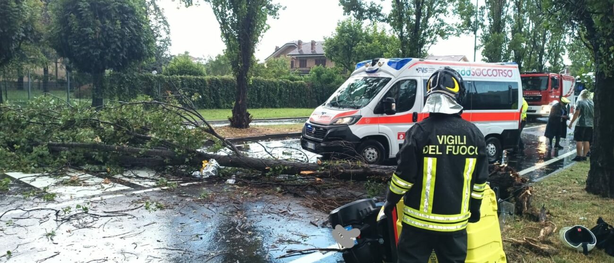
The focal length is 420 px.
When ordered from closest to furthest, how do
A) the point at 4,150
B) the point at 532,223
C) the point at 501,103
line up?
the point at 532,223 < the point at 4,150 < the point at 501,103

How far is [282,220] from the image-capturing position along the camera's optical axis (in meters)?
5.35

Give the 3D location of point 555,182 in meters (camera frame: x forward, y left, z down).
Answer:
(7.65, -4.50, 0.93)

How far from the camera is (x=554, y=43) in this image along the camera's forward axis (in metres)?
30.4

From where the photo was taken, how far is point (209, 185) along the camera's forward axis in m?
7.00

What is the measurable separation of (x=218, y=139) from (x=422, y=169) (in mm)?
5778

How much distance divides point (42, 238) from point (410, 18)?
14.4m

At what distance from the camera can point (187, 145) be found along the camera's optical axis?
7574 millimetres

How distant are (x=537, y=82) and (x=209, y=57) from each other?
45.3 metres

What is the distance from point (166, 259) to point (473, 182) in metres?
2.91

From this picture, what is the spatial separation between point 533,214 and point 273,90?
26966 millimetres

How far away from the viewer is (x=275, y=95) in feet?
104

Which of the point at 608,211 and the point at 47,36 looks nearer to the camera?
the point at 608,211

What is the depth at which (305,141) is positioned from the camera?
9.03m

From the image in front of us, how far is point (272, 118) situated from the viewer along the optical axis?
2116cm

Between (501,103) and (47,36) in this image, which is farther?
(47,36)

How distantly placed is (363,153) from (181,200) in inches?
151

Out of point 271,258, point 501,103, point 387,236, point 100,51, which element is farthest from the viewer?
point 100,51

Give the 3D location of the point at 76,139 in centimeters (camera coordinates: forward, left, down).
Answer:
(798, 436, 15)

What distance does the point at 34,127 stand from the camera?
27.6ft

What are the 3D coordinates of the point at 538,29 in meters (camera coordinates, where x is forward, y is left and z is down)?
(27.95, -15.31, -6.74)

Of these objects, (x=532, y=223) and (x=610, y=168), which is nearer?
(x=532, y=223)

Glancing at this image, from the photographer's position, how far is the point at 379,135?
28.4 ft
